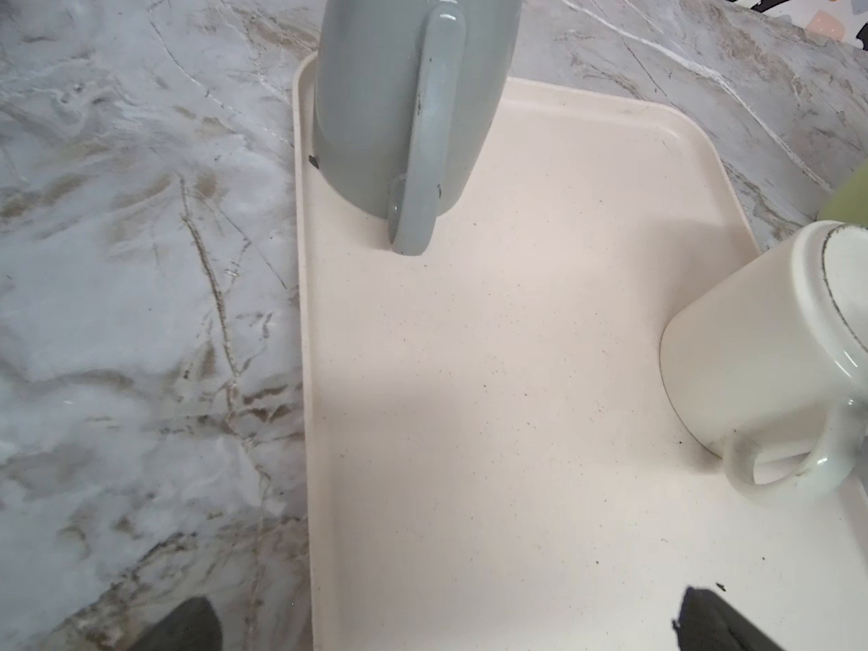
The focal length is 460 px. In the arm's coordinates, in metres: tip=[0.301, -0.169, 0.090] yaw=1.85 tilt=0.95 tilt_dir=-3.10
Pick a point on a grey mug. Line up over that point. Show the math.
Grey mug: pixel (421, 19)
Going straight down, the gripper lands at: (384, 608)
Offset right in the image: about -0.014 m (measured parallel to the ground, though from here the point appears right of the landing spot)
Offset up in the image: about 0.162 m
Image right, in the arm's axes = (cos(yaw), sin(yaw)) = (cos(1.85), sin(1.85)) = (-0.276, 0.961)
Image up, in the arm's axes = (-sin(yaw), cos(yaw)) = (-0.961, -0.276)
Move = offset right * image right + offset up * image up = -0.014 * (-0.276, 0.961) + 0.162 * (-0.961, -0.276) = (-0.152, -0.058) m
Goal = tip + move = (0.301, -0.169) + (-0.152, -0.058) = (0.149, -0.227) m
Distance to move = sqrt((-0.152)^2 + (-0.058)^2) = 0.163 m
Lined up before moving (within 0.02 m)? 0.163 >= 0.02, so no
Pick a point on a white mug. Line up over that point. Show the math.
White mug: pixel (813, 353)
Going straight down, the gripper lands at: (384, 608)
Offset right in the image: about 0.142 m
Offset up in the image: about 0.079 m
Image right, in the arm's axes = (cos(yaw), sin(yaw)) = (cos(1.85), sin(1.85)) = (-0.276, 0.961)
Image up, in the arm's axes = (-sin(yaw), cos(yaw)) = (-0.961, -0.276)
Move = offset right * image right + offset up * image up = 0.142 * (-0.276, 0.961) + 0.079 * (-0.961, -0.276) = (-0.115, 0.115) m
Goal = tip + move = (0.301, -0.169) + (-0.115, 0.115) = (0.186, -0.054) m
Distance to move = sqrt((-0.115)^2 + 0.115^2) = 0.163 m
Lined up before moving (within 0.02 m)? 0.163 >= 0.02, so no
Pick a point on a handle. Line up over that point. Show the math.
Handle: pixel (412, 212)
Going straight down, the gripper lands at: (384, 608)
Offset right in the image: about -0.006 m (measured parallel to the ground, though from here the point appears right of the landing spot)
Offset up in the image: about 0.125 m
Image right, in the arm's axes = (cos(yaw), sin(yaw)) = (cos(1.85), sin(1.85)) = (-0.276, 0.961)
Image up, in the arm's axes = (-sin(yaw), cos(yaw)) = (-0.961, -0.276)
Move = offset right * image right + offset up * image up = -0.006 * (-0.276, 0.961) + 0.125 * (-0.961, -0.276) = (-0.118, -0.040) m
Goal = tip + move = (0.301, -0.169) + (-0.118, -0.040) = (0.183, -0.209) m
Distance to move = sqrt((-0.118)^2 + (-0.040)^2) = 0.125 m
Lined up before moving (within 0.02 m)? 0.125 >= 0.02, so no
